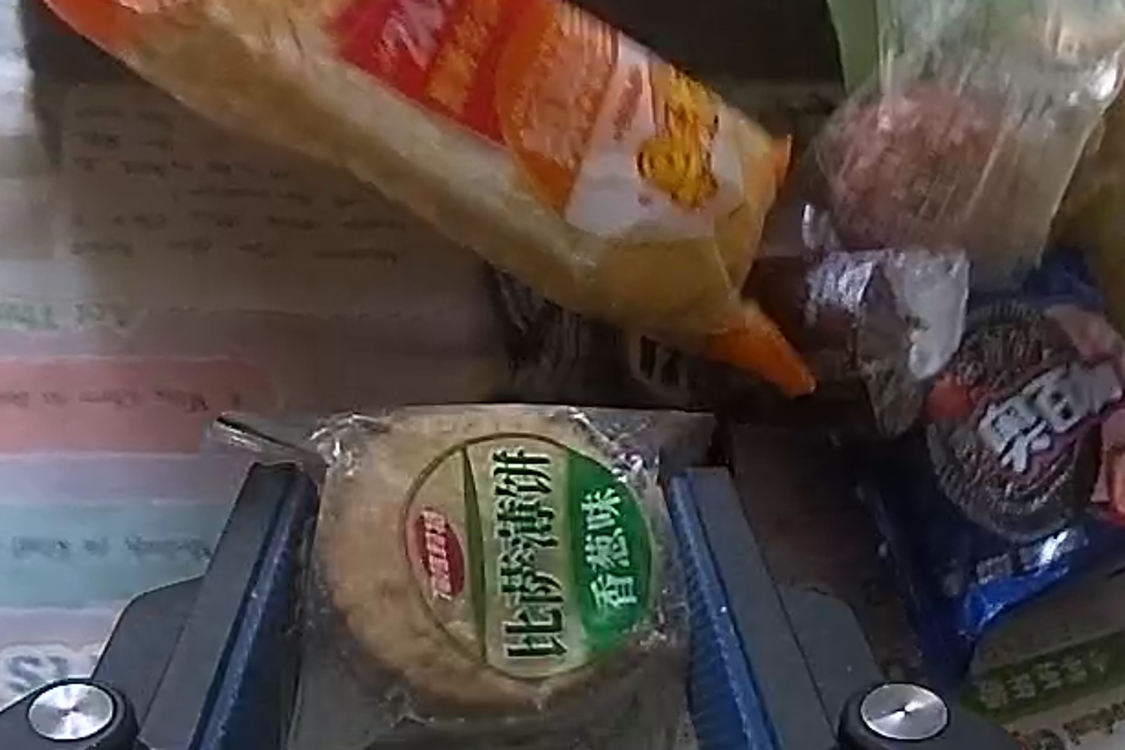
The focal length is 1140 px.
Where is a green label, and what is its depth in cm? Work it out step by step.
Position in the image: (527, 541)
Edge pixels: (486, 436), (583, 666)
Size in the image = √((583 - 486)² + (666 - 436)²) = 250 px
Real size ≈ 2.5 cm
Distance = focal length · real size / size in the image = 1140 · 2.5 / 250 = 11.4 cm
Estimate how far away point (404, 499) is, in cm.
10.9
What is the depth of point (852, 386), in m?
0.15
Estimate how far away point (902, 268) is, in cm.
15.2
